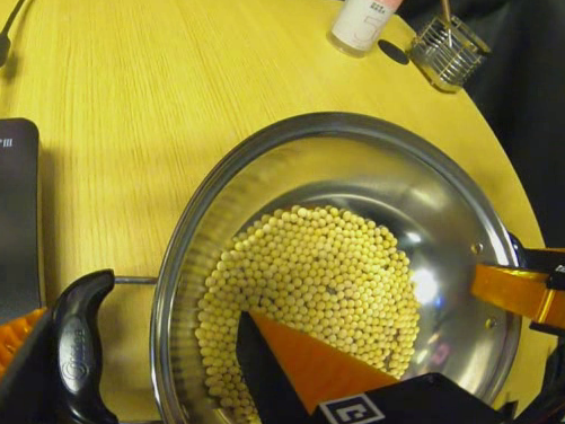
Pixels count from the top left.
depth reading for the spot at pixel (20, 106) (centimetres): 20.5
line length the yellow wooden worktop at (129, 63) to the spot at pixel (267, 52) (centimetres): 15.3
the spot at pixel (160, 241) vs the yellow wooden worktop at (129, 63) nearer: spot at pixel (160, 241)
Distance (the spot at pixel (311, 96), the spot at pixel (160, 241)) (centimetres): 22.3
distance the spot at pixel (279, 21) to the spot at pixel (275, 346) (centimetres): 41.3
